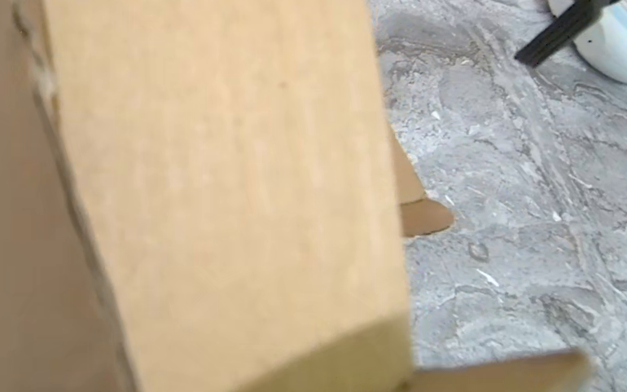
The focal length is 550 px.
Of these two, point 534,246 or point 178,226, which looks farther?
point 534,246

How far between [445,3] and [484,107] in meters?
0.092

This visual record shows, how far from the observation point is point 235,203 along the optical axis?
6.1 cm

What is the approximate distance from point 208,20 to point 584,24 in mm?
149

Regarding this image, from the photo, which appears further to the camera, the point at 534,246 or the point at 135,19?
the point at 534,246

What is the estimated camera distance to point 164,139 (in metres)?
0.056

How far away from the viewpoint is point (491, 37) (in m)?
0.467

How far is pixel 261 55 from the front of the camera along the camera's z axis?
2.51 inches

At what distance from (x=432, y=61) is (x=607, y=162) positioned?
132 millimetres

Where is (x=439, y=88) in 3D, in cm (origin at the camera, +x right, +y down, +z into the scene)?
(7.5, -6.7, 40.1)

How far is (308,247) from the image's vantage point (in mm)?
67

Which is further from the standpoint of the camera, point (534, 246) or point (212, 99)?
point (534, 246)

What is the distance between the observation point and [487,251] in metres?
0.350

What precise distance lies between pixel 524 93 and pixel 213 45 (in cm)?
41.9

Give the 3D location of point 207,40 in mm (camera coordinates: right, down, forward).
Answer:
(-12, -16, 59)

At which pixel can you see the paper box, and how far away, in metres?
[164, 65], 0.056 metres

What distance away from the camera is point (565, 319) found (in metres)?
0.355

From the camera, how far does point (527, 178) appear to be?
1.315 ft
